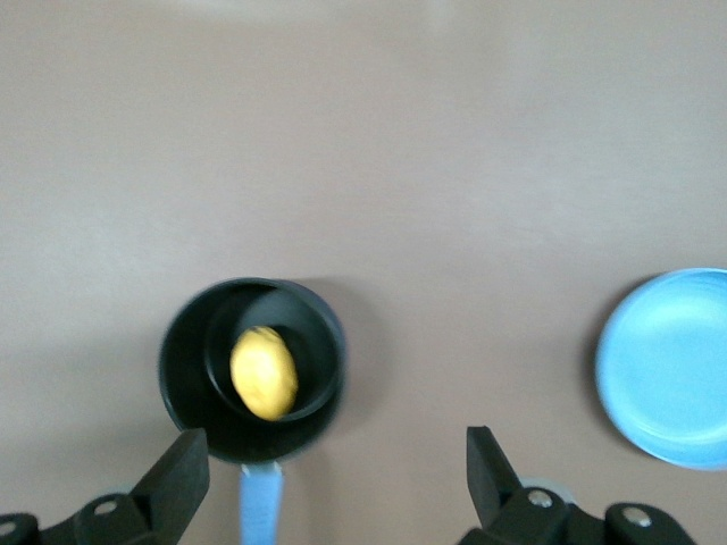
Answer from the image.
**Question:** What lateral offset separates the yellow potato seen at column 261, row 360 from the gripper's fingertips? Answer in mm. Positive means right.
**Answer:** -88

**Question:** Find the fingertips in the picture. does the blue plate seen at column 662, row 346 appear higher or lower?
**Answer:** higher

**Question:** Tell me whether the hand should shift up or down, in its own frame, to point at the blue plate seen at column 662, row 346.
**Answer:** down

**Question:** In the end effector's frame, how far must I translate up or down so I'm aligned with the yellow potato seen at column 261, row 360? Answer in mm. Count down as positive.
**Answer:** 54

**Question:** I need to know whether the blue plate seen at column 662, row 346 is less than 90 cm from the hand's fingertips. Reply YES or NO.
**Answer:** YES

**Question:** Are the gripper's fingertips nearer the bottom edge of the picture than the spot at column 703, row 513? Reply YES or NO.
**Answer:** NO

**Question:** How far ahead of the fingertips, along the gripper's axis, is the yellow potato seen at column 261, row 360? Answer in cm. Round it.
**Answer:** 26

